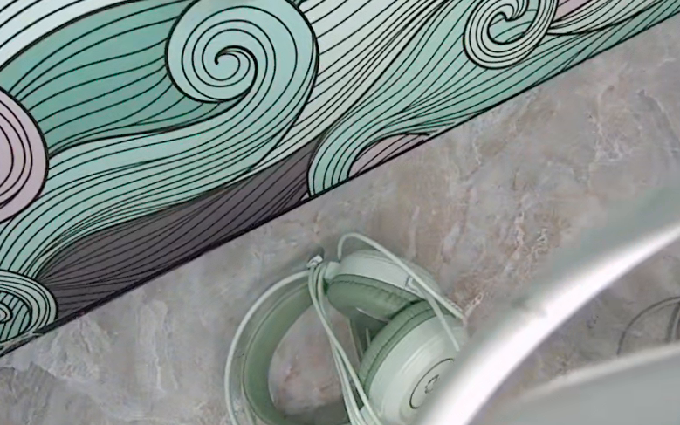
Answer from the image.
(1) Less than 1.2 m between the lens and the mint green headphones @ (x=362, y=349)? True or false?
Solution: true
(2) i need the depth for the spot at pixel (x=482, y=175)
Solution: approximately 0.641 m
(3) i need the depth for the spot at pixel (x=330, y=48)
Solution: approximately 0.604 m
(4) How far is the spot at pixel (x=127, y=155) from where the picture was taken?
Solution: approximately 0.618 m
(5) Tell me how far into the scene the spot at pixel (x=533, y=97) sits, measured from the camera.
Solution: approximately 0.678 m
(6) How far from the mint green headphones @ (x=362, y=349) is the spot at pixel (x=533, y=97)?
Solution: approximately 0.359 m
(7) Is the spot at pixel (x=162, y=180) nearer than 1 m to the camera or not? True or false?
Solution: true
(8) So how far away from us is the spot at pixel (x=291, y=325) in this picture?
Solution: approximately 0.582 m
